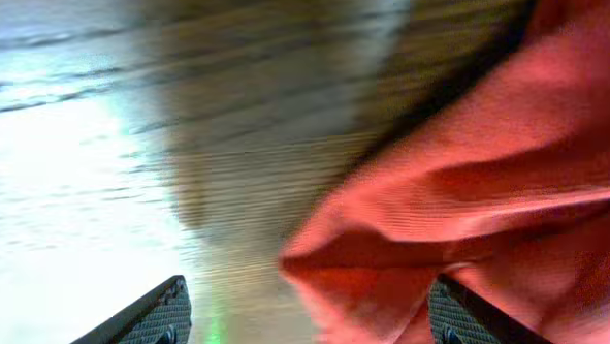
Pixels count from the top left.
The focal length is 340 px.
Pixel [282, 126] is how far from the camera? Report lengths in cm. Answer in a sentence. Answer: The estimated depth of pixel [282, 126] from the camera is 7.4 cm.
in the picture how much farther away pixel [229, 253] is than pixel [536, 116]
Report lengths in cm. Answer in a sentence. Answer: Subtracting the depth of pixel [536, 116] from that of pixel [229, 253] gives 3.9 cm.
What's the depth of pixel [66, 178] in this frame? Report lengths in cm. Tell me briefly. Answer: Pixel [66, 178] has a depth from the camera of 7.9 cm.
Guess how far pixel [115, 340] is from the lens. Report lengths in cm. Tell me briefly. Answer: The image puts pixel [115, 340] at a depth of 6.2 cm.
